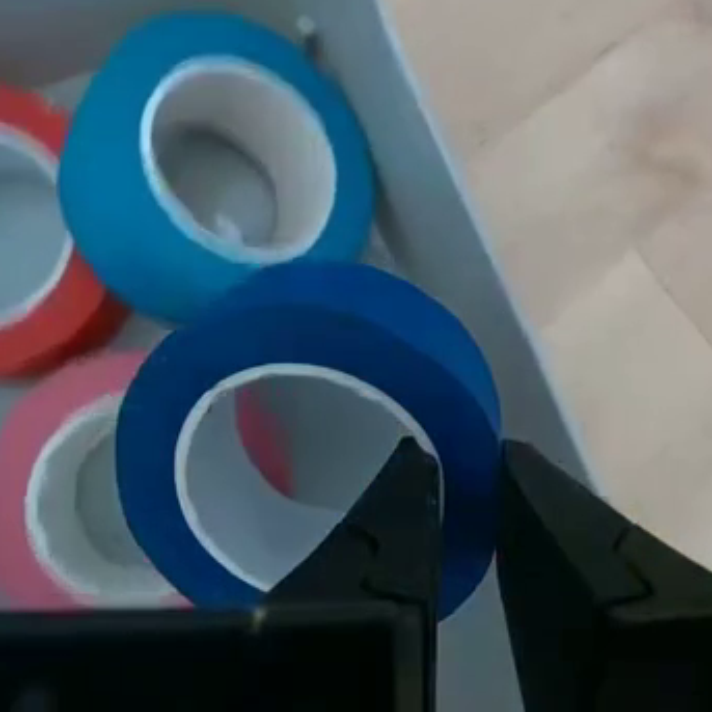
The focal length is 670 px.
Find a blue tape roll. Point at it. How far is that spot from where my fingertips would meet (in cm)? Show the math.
Where the fingertips would meet: pixel (460, 462), depth: about 11.0 cm
Blue tape roll: pixel (241, 88), depth: about 13.9 cm
Forward = object depth - fingertip depth = 13.9 - 11.0 = 2.9 cm
Right of the fingertips: about -4.3 cm
Down from the fingertips: about -7.3 cm
Distance = sqrt(forward^2 + right^2 + down^2) = sqrt(2.9^2 + (-4.3)^2 + (-7.3)^2) = 9.0 cm
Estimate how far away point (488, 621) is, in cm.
16.9
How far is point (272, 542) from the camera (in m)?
0.119
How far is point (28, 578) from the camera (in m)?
0.131
